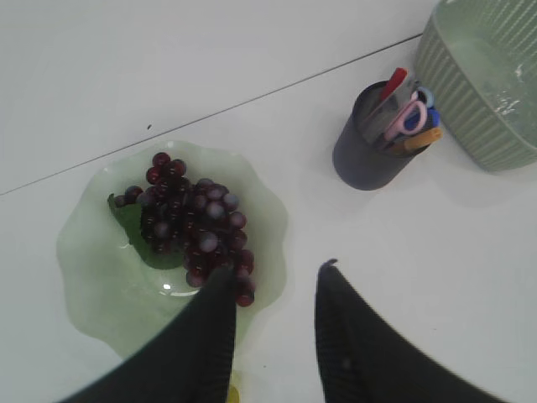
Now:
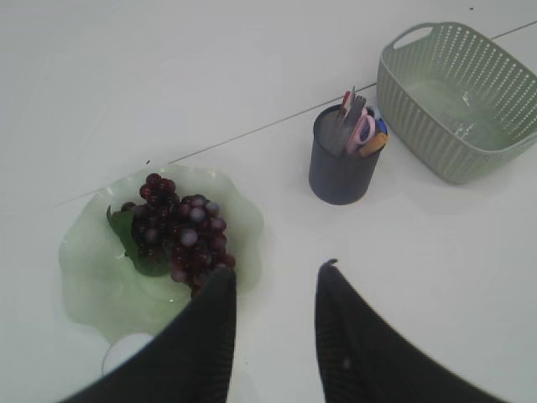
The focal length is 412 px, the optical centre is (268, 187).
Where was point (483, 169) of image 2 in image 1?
[532, 163]
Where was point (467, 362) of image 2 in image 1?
[490, 368]
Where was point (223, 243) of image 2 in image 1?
[243, 242]
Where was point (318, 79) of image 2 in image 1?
[346, 29]
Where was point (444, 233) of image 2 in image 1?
[477, 228]
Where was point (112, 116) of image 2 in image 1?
[103, 64]
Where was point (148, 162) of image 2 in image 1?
[149, 127]
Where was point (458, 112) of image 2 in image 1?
[503, 82]
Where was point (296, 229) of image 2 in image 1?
[318, 217]
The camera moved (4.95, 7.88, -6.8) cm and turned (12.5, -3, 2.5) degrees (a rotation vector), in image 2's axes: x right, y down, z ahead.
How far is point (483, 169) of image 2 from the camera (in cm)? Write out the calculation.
Match in image 1: (532, 163)
Lens distortion: small
Corrected for the turn = (532, 163) rotated by (-12.5, 3, -2.5) degrees = (567, 242)
Shift in x = 567 − 483 = 84 px
Pixels from centre = 567 − 268 = 299 px
Depth = (focal length × move right − pixels from centre × move ahead) ÷ shift = (412 × 4.95 − 299 × (-6.8)) ÷ 84 = (2039.4 − (-2033.2)) ÷ 84 = 4072.6 ÷ 84 = 48.5 cm
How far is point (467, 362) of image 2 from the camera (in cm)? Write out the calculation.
Match in image 1: (490, 368)
Lens distortion: small
Corrected for the turn = (490, 368) rotated by (-12.5, 3, -2.5) degrees = (563, 485)
Shift in y = 485 − 362 = 123 px
Pixels from centre = 485 − 187 = 298 px
Depth = (focal length × move down − pixels from centre × move ahead) ÷ shift = (412 × 7.88 − 298 × (-6.8)) ÷ 123 = (3246.56 − (-2026.4)) ÷ 123 = 5272.96 ÷ 123 = 42.9 cm
